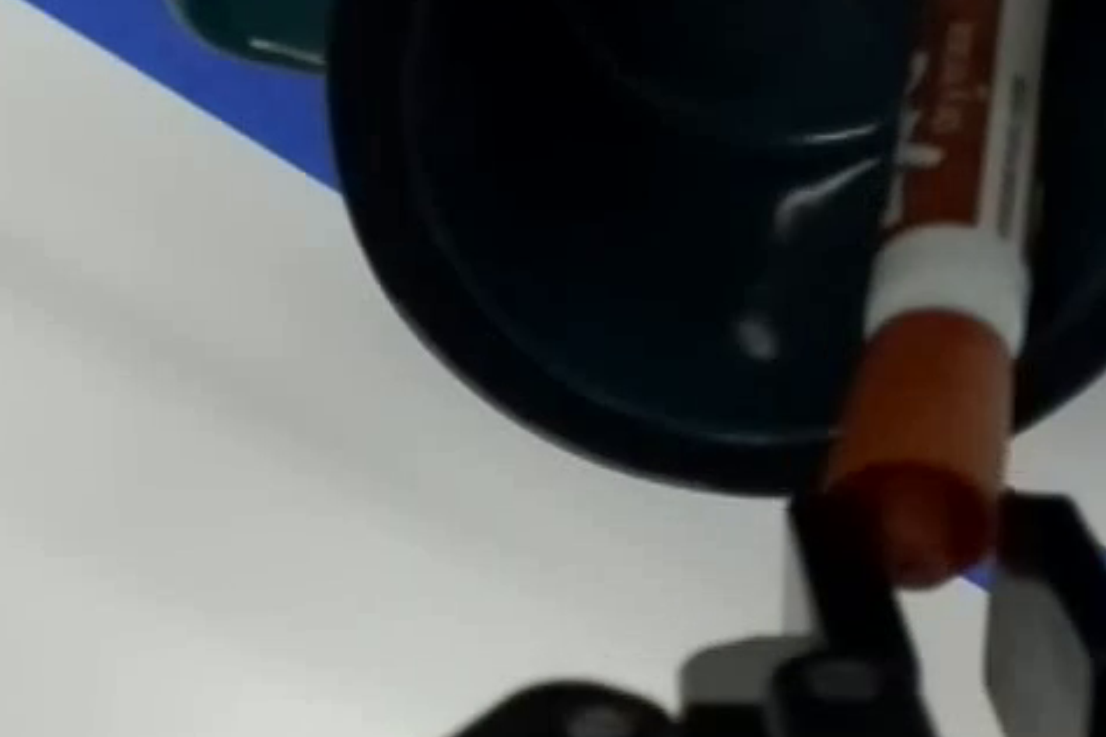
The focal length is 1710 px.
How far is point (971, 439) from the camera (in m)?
0.164
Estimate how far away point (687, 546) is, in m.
0.352
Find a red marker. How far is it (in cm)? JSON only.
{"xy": [920, 441], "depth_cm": 16.3}
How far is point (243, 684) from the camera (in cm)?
38.9
